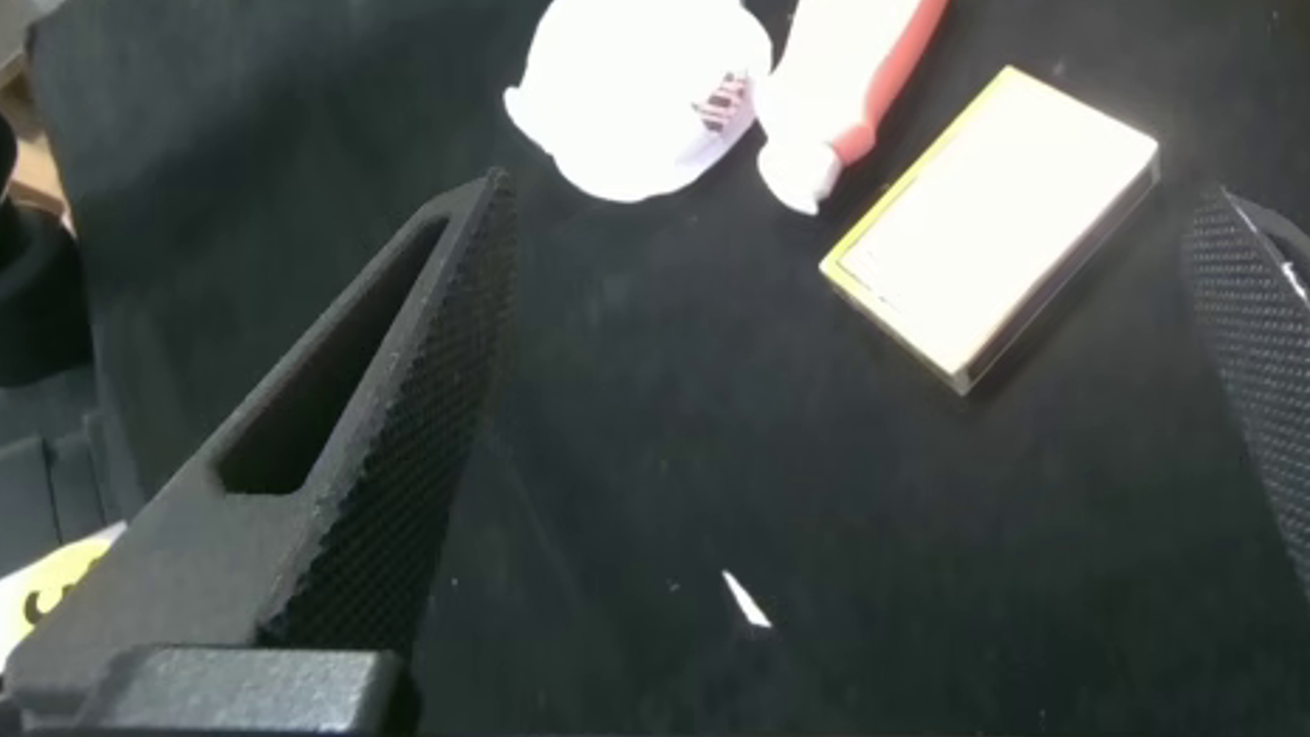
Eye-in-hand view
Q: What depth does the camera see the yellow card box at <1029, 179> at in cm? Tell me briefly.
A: I'd say 28.9 cm.
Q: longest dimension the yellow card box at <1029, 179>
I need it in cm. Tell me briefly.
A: It measures roughly 9.6 cm.
